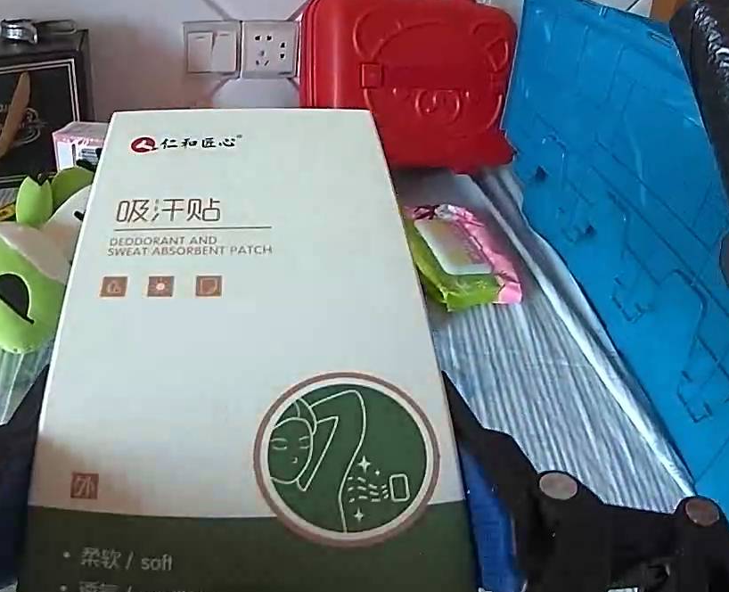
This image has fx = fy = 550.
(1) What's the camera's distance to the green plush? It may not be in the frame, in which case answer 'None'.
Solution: Approximately 34.4cm.
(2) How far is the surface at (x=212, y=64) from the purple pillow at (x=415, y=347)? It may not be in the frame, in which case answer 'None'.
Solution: None
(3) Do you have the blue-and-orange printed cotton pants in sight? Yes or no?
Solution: No.
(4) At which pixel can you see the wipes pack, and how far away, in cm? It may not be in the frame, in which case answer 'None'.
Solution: (x=465, y=253), 57.1cm
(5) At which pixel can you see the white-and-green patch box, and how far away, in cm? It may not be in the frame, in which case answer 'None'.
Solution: (x=242, y=387), 10.0cm
